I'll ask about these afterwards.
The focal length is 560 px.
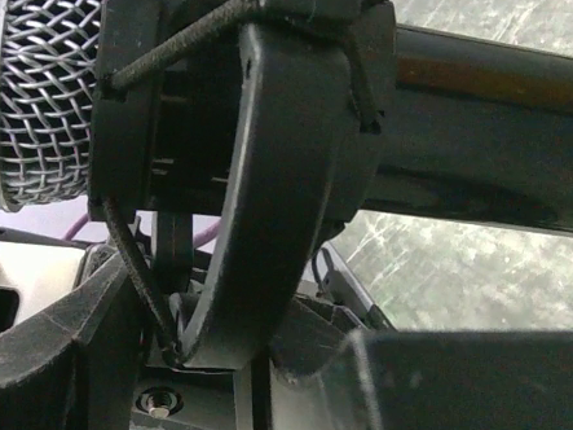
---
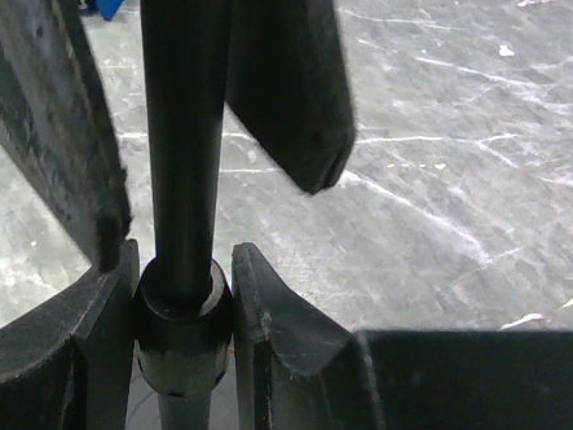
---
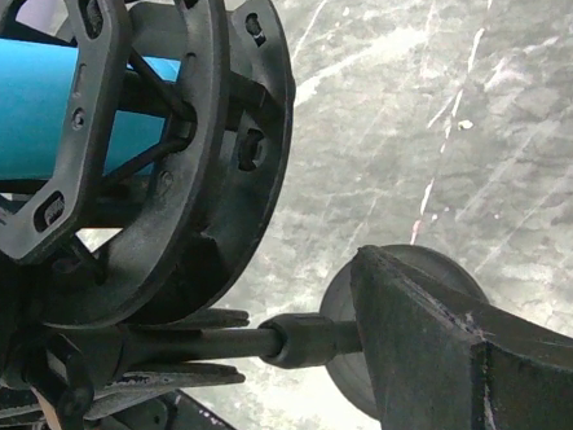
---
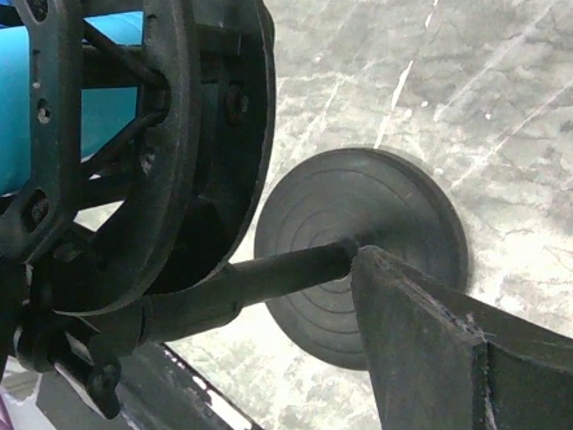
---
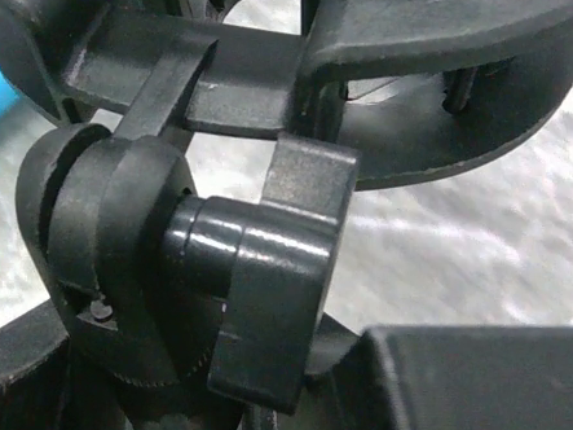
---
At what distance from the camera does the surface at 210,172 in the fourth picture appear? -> 119 mm
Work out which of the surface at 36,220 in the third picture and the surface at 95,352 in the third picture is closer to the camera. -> the surface at 36,220 in the third picture
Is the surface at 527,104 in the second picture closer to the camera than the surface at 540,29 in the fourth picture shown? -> no
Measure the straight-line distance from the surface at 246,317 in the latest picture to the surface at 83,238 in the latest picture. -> 20 mm
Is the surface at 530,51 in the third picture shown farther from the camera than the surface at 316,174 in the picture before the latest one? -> yes
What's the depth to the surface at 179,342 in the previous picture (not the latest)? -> 364 mm
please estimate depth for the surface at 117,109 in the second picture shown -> 354 mm
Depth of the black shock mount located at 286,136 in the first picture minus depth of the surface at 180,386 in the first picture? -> -108 mm
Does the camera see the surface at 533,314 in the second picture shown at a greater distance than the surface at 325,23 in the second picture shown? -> yes
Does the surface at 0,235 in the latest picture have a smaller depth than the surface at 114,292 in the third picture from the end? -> no
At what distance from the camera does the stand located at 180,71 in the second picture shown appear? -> 74 mm
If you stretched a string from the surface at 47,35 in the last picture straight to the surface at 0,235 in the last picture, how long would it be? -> 215 mm
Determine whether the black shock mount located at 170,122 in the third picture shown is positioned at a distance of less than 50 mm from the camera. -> no
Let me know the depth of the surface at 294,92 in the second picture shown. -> 74 mm
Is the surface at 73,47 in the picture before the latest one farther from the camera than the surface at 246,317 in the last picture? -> yes
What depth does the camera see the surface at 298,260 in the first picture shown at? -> 73 mm
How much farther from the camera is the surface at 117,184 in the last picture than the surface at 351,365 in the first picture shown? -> 24 mm
